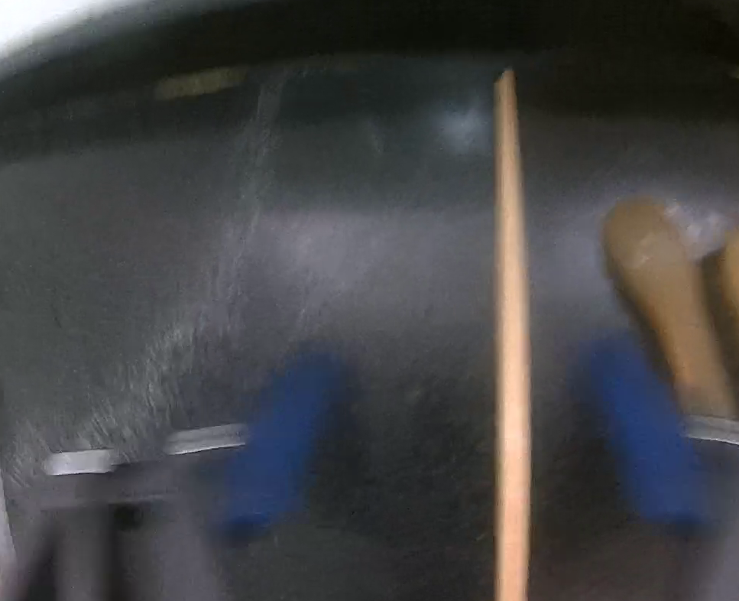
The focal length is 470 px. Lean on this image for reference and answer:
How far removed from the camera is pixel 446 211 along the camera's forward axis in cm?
11.7

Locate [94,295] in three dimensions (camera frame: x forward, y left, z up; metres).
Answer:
(0.136, 0.090, -0.002)

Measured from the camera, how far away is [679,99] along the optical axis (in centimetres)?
10.8

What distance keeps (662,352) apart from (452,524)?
0.212 ft

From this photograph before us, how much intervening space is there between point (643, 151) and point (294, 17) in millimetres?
109

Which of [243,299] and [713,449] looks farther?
[243,299]

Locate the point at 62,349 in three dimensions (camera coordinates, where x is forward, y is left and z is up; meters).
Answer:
(0.135, 0.104, -0.021)

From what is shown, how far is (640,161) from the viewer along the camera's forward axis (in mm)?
108

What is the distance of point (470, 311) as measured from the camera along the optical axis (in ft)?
0.361

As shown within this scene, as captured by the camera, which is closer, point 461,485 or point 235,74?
point 461,485

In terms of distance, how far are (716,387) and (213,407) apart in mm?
127

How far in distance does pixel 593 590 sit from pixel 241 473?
8.5 cm

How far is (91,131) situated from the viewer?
15.5cm

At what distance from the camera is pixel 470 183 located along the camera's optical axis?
11.7 centimetres

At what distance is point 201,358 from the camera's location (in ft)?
0.402

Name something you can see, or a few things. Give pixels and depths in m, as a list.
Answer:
- long wooden stick (508, 341): 0.106 m

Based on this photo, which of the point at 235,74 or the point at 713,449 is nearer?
the point at 713,449

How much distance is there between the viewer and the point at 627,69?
0.114m
